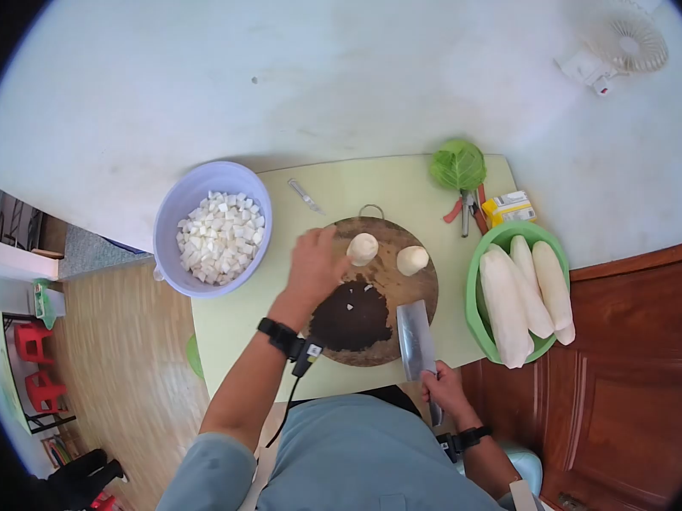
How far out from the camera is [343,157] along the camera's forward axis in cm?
55.8

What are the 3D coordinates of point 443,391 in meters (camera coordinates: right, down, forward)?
(0.190, 0.259, 0.423)

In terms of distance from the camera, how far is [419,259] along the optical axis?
0.499m

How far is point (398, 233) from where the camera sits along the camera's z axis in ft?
1.950

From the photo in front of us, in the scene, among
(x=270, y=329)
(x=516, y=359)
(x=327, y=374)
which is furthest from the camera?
(x=327, y=374)

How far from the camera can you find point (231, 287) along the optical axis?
0.514m

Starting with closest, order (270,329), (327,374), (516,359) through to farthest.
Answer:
(270,329), (516,359), (327,374)

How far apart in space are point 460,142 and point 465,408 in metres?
0.588

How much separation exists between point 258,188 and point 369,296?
33.7cm

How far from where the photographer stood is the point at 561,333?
41.7 cm

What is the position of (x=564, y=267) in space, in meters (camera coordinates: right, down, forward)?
(0.557, 0.033, 0.482)

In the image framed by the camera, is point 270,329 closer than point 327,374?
Yes

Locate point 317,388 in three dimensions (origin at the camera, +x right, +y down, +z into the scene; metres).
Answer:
(-0.075, 0.383, 0.691)

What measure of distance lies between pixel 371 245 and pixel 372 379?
1.280 feet

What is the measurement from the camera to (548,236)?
49.7cm

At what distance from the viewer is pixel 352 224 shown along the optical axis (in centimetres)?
58.7

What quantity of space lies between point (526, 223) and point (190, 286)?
79.3cm

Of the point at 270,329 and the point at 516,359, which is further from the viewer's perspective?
the point at 516,359

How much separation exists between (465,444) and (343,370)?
0.395 meters

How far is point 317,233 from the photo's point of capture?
439 mm

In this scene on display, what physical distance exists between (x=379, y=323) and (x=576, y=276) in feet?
1.706

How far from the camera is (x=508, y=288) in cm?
43.5
